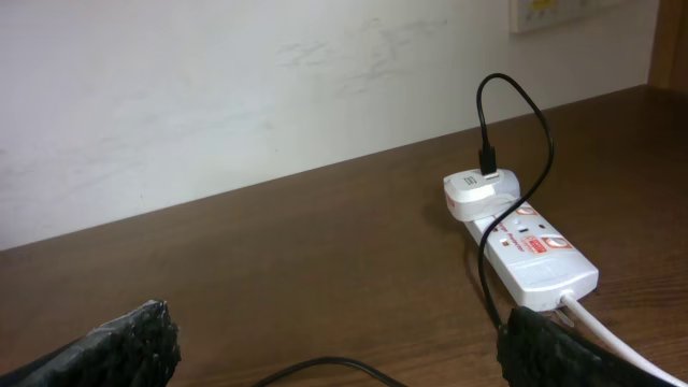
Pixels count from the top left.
1. Determine the length of the white adapter at (481, 195). In mm, please. Use a full sentence.
The physical length of the white adapter at (481, 195) comes to roughly 71 millimeters.
